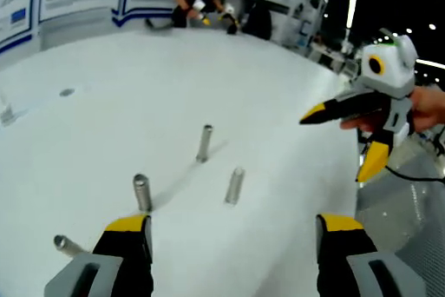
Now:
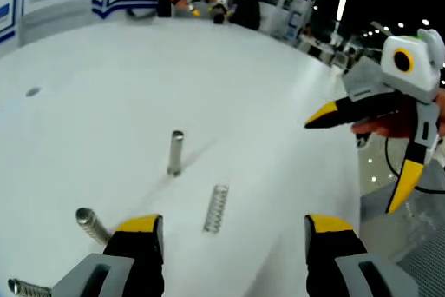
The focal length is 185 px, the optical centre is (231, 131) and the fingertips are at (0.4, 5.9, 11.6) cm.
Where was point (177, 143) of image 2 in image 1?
[207, 134]
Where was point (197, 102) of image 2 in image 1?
[217, 105]
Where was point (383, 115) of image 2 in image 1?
[368, 113]
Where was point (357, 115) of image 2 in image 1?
[343, 112]
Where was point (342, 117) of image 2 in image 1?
[330, 115]
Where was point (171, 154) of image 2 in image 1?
[201, 144]
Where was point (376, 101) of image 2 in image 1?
[358, 100]
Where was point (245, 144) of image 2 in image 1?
[258, 140]
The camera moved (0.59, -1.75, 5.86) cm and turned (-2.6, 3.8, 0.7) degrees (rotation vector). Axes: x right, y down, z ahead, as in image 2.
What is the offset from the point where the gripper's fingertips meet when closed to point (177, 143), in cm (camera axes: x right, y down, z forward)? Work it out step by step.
Same point in image 1: (207, 134)
Lens distortion: too large to triangulate
Depth ≈ 16.6 cm
Right of the camera ≈ -5.0 cm
Down from the camera ≈ 1.2 cm
From the fingertips = (right, down, depth) − fingertips = (-5.0, 1.2, 16.6) − (0.4, 5.9, 11.6) = (-5.4, -4.7, 5.0) cm
If I closed now, would that point be between the fingertips? no
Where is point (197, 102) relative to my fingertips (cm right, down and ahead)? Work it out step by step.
Same point in image 1: (217, 105)
Lens distortion: small
Corrected for the turn = (217, 105) rotated by (2.6, -3.8, -0.7) degrees = (204, 96)
Shift in x = 204 − 197 = 7 px, too small to triangulate
Depth ≈ 32.2 cm
Right of the camera ≈ -6.0 cm
Down from the camera ≈ -5.2 cm
From the fingertips = (right, down, depth) − fingertips = (-6.0, -5.2, 32.2) − (0.4, 5.9, 11.6) = (-6.4, -11.1, 20.6) cm
If I closed now, would that point be between the fingertips? no
